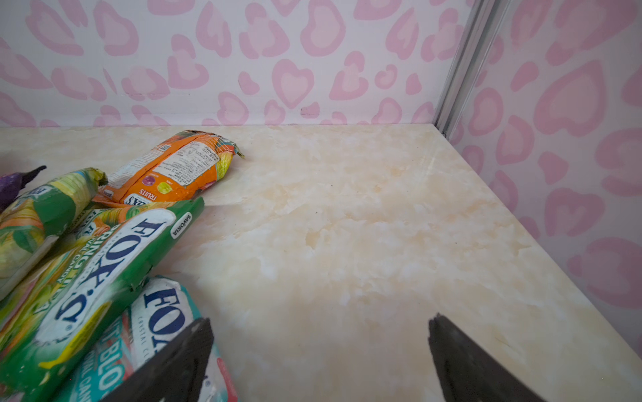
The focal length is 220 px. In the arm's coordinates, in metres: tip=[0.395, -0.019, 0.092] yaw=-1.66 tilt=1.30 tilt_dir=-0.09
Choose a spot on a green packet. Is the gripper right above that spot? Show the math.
Green packet: pixel (77, 292)
Going straight down, the gripper lands at: (318, 383)
Offset right in the picture ~ -0.147 m
Offset up in the picture ~ 0.028 m
Picture right, in the arm's axes = (cos(yaw), sin(yaw)) = (cos(-1.66), sin(-1.66)) = (-0.089, -0.996)
Picture up, in the arm's axes = (-sin(yaw), cos(yaw)) = (0.996, -0.089)
Move = offset right * picture right + offset up * picture up = -0.147 * (-0.089, -0.996) + 0.028 * (0.996, -0.089) = (0.041, 0.144) m
Goal = tip + move = (0.395, -0.019) + (0.041, 0.144) = (0.436, 0.125) m
Length of the move = sqrt(0.041**2 + 0.144**2) = 0.150 m
Lined up (within 0.02 m)? 0.150 >= 0.02, so no
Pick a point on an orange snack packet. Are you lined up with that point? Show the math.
Orange snack packet: pixel (186, 163)
Going straight down, the gripper lands at: (318, 383)
Offset right in the picture ~ -0.156 m
Offset up in the picture ~ 0.182 m
Picture right, in the arm's axes = (cos(yaw), sin(yaw)) = (cos(-1.66), sin(-1.66)) = (-0.089, -0.996)
Picture up, in the arm's axes = (-sin(yaw), cos(yaw)) = (0.996, -0.089)
Move = offset right * picture right + offset up * picture up = -0.156 * (-0.089, -0.996) + 0.182 * (0.996, -0.089) = (0.195, 0.139) m
Goal = tip + move = (0.395, -0.019) + (0.195, 0.139) = (0.590, 0.120) m
Length of the move = sqrt(0.195**2 + 0.139**2) = 0.239 m
Lined up (within 0.02 m)? 0.239 >= 0.02, so no
